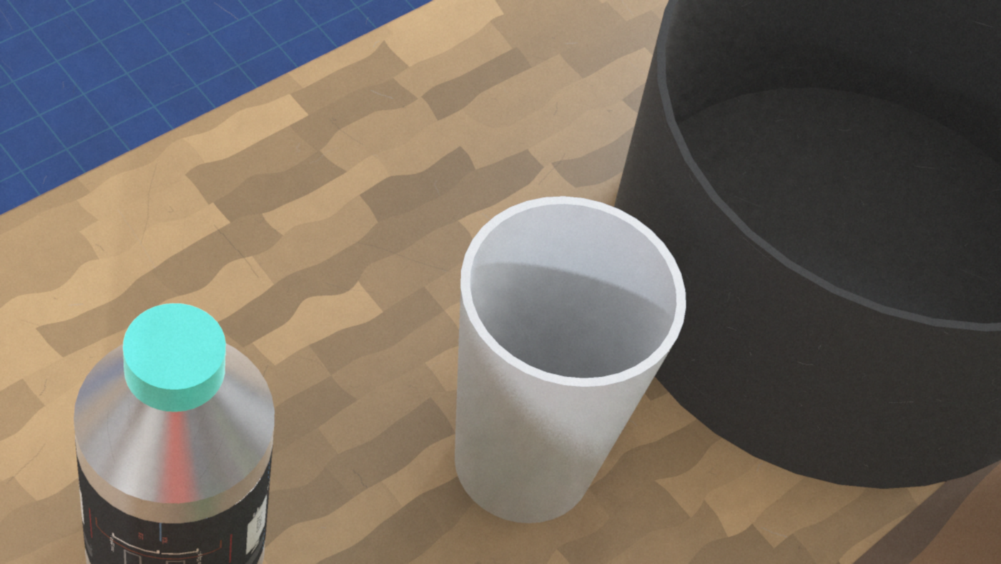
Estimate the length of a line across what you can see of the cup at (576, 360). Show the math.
Physical span ≈ 6.9 cm
Edge pixels: (458, 356), (661, 363)
Span in the image = √((661 − 458)² + (363 − 356)²) = 203 px
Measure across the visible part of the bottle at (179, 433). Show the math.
Physical span ≈ 6.0 cm
Edge pixels: (75, 433), (272, 433)
Span in the image = 272 − 75 = 197 px
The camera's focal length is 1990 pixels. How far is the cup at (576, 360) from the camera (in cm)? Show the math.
Depth = focal length × physical span ÷ span in the image = 1990 × 6.9 ÷ 203 = 67.6 cm
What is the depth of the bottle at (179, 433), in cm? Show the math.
Depth = focal length × physical span ÷ span in the image = 1990 × 6.0 ÷ 197 = 60.6 cm
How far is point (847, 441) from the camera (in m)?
0.722
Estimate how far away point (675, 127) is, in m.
0.685
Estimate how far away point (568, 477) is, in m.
0.689
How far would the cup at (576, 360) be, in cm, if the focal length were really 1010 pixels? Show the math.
Depth = focal length × physical span ÷ span in the image = 1010 × 6.9 ÷ 203 = 34.3 cm
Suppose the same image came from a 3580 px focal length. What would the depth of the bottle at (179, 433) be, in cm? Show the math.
Depth = focal length × physical span ÷ span in the image = 3580 × 6.0 ÷ 197 = 109.0 cm
